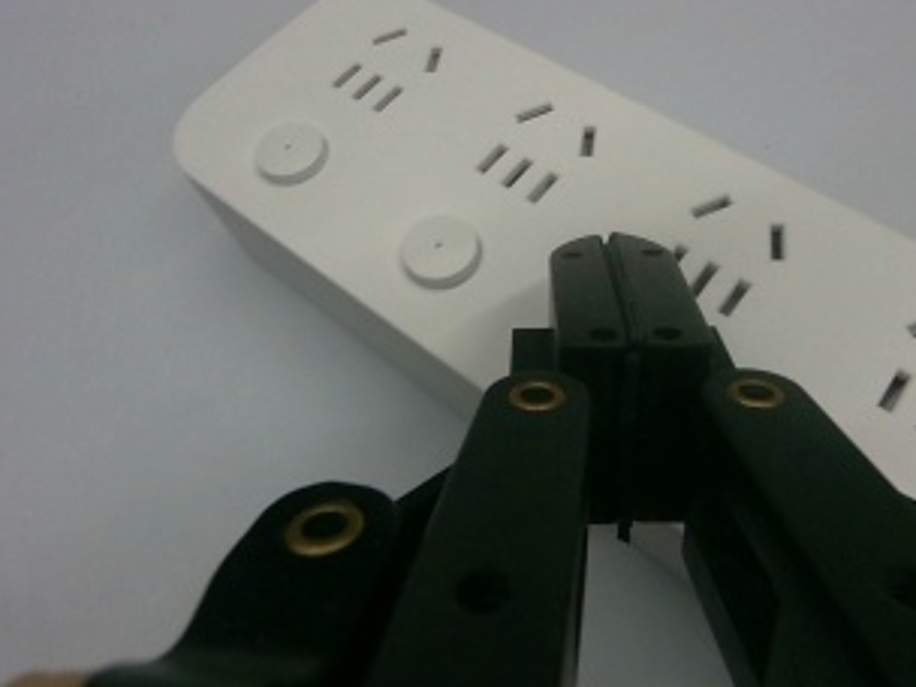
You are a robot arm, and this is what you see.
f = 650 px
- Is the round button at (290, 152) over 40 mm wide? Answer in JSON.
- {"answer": false}
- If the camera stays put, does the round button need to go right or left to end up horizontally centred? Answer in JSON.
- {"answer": "right"}
